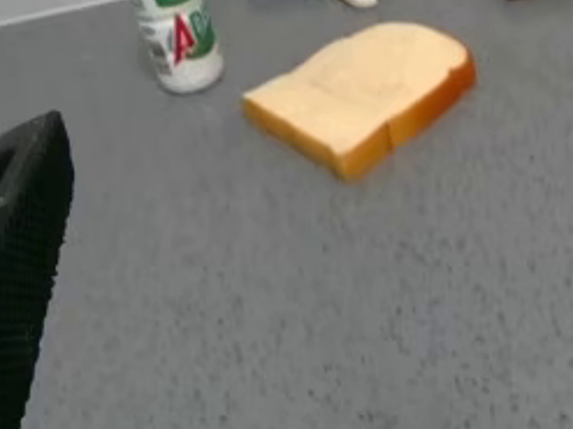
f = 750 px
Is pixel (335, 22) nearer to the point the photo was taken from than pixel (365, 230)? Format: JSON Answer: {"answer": false}
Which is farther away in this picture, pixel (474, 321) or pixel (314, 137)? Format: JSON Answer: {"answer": "pixel (314, 137)"}
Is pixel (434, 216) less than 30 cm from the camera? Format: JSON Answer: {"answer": false}
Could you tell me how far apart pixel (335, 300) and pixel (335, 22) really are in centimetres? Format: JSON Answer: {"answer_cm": 28.8}
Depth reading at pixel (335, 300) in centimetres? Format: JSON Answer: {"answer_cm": 37.9}
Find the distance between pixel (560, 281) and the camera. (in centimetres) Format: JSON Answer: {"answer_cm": 35.4}
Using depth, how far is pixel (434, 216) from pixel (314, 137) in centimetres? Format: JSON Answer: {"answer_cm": 9.0}
